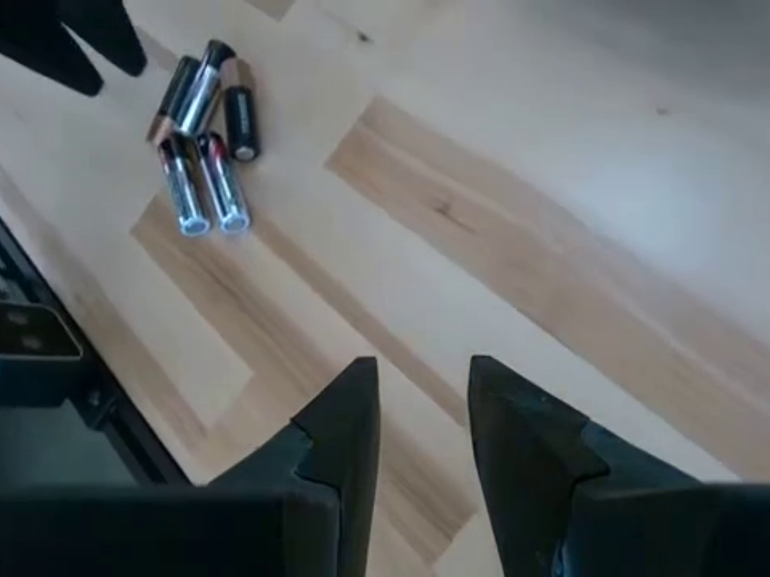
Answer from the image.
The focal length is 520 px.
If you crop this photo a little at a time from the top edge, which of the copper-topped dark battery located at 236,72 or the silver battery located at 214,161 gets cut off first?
the copper-topped dark battery
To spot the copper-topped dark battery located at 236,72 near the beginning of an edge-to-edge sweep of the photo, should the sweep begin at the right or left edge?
left
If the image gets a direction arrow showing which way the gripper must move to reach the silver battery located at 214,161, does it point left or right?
left
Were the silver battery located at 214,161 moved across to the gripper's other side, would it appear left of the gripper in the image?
no
